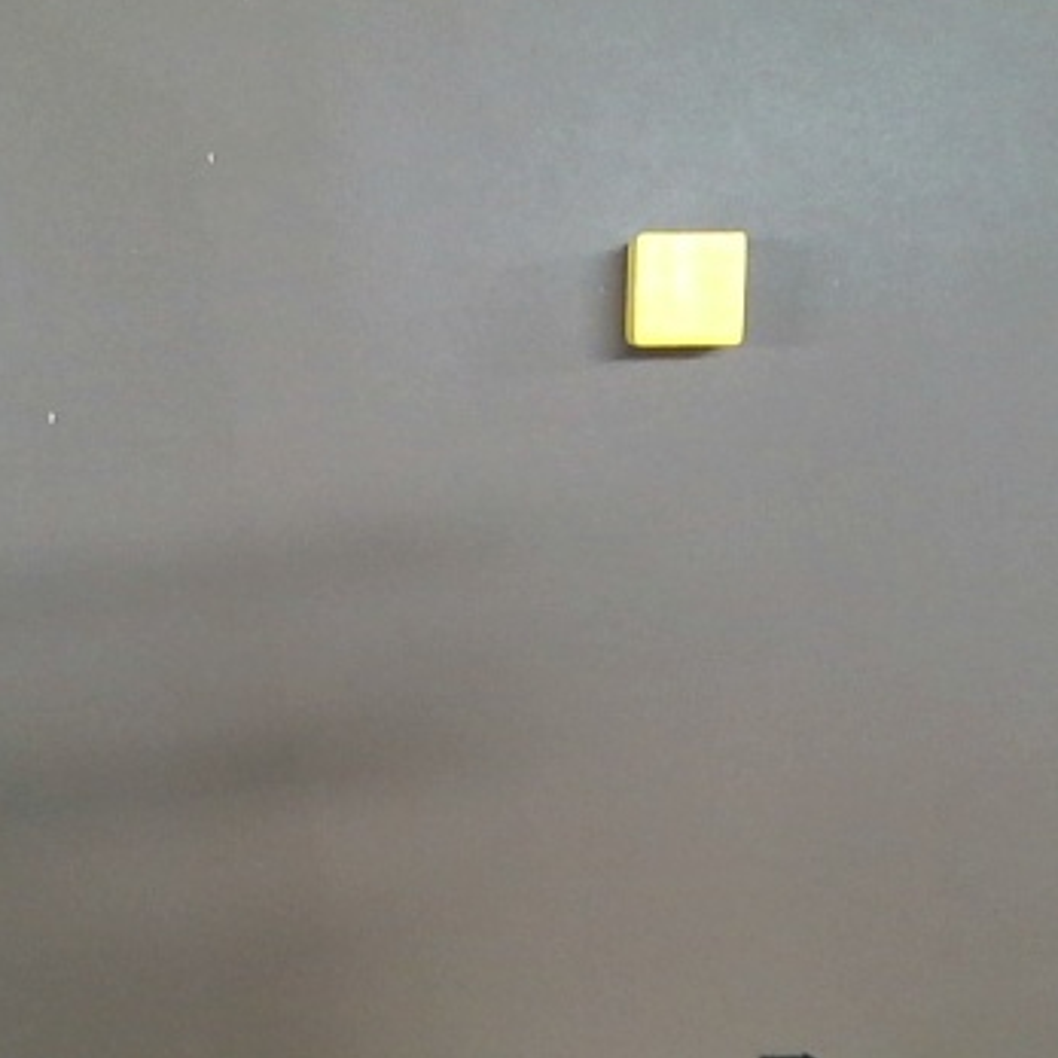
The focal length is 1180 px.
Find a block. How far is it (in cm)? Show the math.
Location: (687, 275)
Opposite edges: (629, 291), (745, 291)
Size in the image = 745 − 629 = 116 px
Real size ≈ 5.3 cm
Distance = focal length × real size ÷ size in the image = 1180 × 5.3 ÷ 116 = 53.9 cm
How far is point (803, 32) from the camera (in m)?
0.542
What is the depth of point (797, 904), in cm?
66.0
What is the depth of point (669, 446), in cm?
59.5
